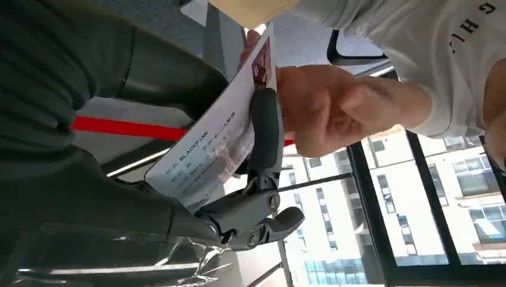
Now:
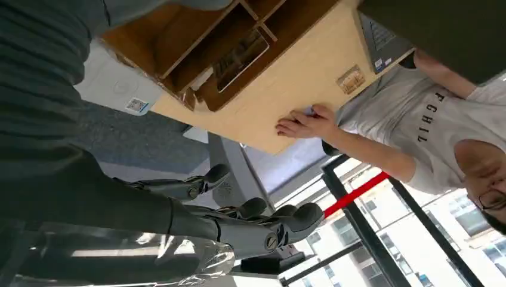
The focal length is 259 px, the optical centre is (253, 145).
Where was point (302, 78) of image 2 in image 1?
out of view
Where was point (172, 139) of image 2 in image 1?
[168, 13]
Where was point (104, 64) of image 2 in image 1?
out of view
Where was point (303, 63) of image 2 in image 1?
out of view
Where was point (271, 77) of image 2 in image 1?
out of view
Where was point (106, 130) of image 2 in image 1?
out of view
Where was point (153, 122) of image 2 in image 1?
out of view
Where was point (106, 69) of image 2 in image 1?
out of view
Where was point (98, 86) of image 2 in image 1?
out of view
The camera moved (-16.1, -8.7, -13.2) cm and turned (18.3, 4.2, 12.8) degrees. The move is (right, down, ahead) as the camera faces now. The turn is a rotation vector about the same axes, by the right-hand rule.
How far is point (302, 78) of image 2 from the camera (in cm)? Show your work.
Match in image 1: out of view, so can't triangulate
Estimated depth ≈ 52.9 cm
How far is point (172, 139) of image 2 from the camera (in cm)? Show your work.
Match in image 1: (168, 13)
Lens distortion: small
Without the rotation = (168, 13) rotated by (-18.3, -4.2, -12.8) degrees = (138, 124)
Parallax in x = 138 − 172 = -34 px
Pixels from centre = 138 − 253 = -115 px
Depth = (focal length × move right − pixels from centre × move ahead) ÷ parallax = (259 × (-16.1) − (-115) × (-13.2)) ÷ (-34) = (-4169.9 − 1518) ÷ (-34) = -5687.9 ÷ (-34) = 167.3 cm
